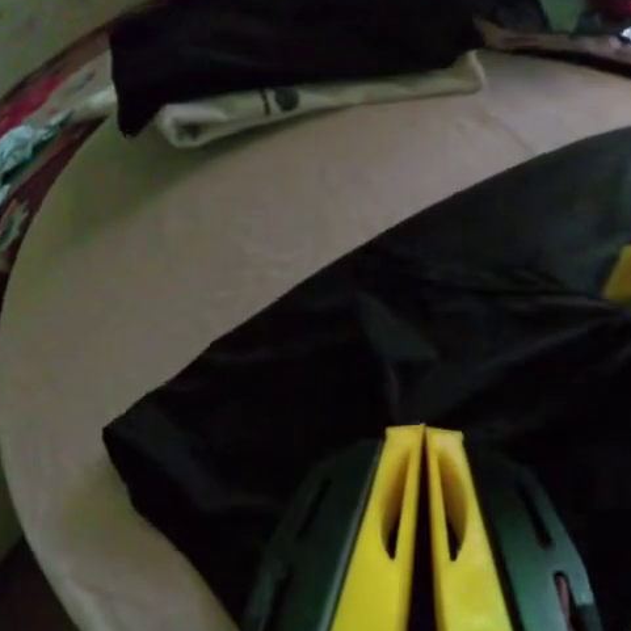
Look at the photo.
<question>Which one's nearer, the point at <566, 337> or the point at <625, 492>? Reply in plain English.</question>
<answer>The point at <625, 492> is closer to the camera.</answer>
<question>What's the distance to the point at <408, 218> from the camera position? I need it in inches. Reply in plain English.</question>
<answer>Roughly 11.5in from the viewpoint.</answer>
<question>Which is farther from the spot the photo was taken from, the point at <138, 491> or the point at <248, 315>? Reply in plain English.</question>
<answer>The farther one is the point at <248, 315>.</answer>
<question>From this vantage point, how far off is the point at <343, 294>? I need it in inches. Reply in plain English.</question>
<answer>Depth: 10.2in.</answer>
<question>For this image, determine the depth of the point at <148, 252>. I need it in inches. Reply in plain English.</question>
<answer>Estimated at 12.9in.</answer>
